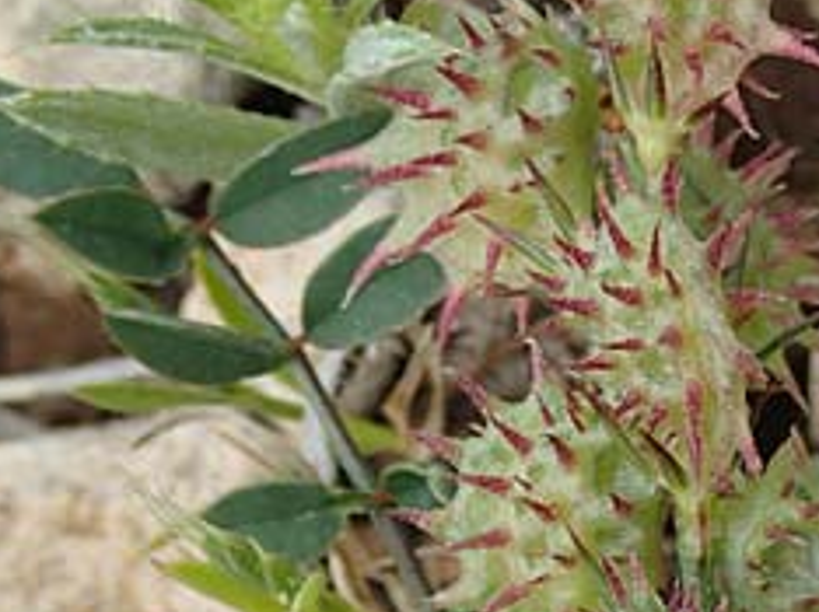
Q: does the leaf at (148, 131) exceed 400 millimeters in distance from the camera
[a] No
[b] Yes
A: a
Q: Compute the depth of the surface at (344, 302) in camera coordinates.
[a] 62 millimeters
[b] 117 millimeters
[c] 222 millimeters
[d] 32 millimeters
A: c
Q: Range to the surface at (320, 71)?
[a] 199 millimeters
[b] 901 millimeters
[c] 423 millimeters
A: a
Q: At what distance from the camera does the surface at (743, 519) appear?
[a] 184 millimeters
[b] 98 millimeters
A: a
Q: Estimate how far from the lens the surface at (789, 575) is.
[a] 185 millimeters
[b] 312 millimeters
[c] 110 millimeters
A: a
